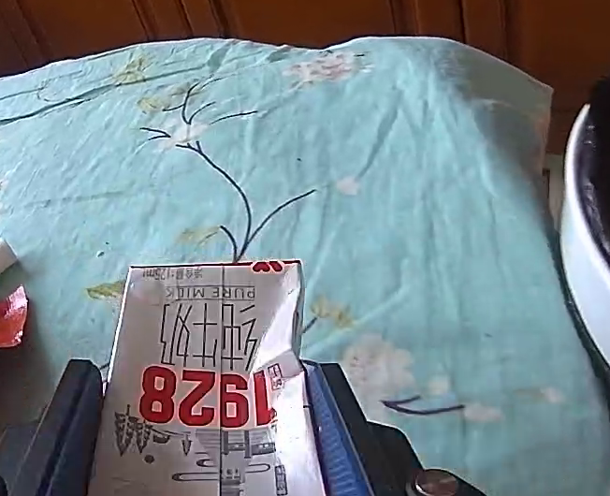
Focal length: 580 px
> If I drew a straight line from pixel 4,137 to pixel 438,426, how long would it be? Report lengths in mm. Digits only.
357
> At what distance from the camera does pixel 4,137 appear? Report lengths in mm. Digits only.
374
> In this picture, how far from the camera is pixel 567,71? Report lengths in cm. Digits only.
75
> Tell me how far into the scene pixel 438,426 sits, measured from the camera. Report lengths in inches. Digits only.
7
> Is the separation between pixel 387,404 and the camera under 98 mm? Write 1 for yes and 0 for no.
0
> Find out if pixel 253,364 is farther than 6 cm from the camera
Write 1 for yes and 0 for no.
1
